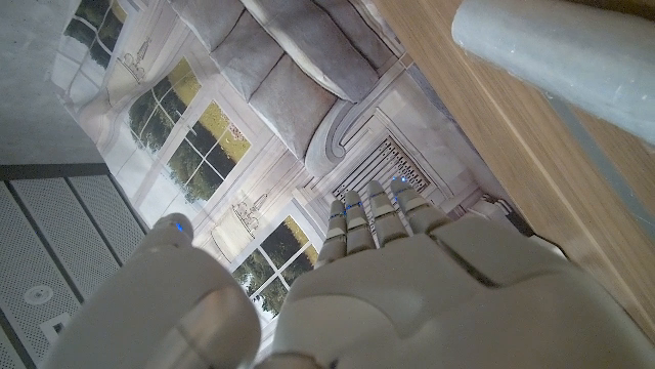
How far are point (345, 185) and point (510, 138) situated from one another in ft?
1.049

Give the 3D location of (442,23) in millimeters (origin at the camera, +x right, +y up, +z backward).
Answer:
(167, 217, -321)

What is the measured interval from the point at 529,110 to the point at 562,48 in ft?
0.494

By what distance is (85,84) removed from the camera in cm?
75.2

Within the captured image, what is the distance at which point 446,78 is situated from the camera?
409mm

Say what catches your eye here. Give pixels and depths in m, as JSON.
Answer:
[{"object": "plastic wrap", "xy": [573, 46], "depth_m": 0.148}]

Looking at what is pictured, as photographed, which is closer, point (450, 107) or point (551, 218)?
point (551, 218)

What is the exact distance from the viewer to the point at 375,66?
1.679ft

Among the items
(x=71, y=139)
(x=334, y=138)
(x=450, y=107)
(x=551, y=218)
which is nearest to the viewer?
(x=551, y=218)

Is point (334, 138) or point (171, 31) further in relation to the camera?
point (171, 31)

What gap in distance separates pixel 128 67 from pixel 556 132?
1.024m

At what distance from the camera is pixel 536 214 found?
0.420m

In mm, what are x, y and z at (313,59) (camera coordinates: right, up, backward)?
(-23, 280, -529)

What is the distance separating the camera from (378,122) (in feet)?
1.736

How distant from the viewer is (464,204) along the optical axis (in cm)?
51.4

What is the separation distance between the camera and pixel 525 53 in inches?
6.84

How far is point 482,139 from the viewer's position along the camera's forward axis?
0.429 m

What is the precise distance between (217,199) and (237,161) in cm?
12.5
